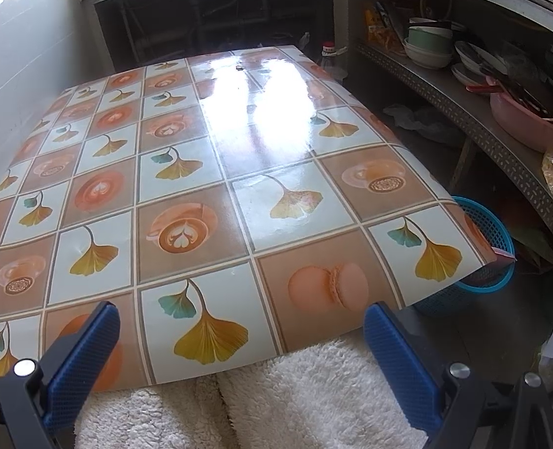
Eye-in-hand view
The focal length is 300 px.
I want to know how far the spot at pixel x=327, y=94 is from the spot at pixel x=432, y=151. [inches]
Approx. 33.0 in.
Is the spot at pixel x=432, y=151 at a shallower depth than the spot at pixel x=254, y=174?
Nope.
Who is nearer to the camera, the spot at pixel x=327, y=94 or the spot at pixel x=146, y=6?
The spot at pixel x=327, y=94.
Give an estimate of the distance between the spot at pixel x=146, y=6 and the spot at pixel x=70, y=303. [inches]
Approx. 63.5 in.
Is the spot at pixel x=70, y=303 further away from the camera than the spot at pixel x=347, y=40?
Nope.
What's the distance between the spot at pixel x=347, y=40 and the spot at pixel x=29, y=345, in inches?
Approx. 49.1 in.
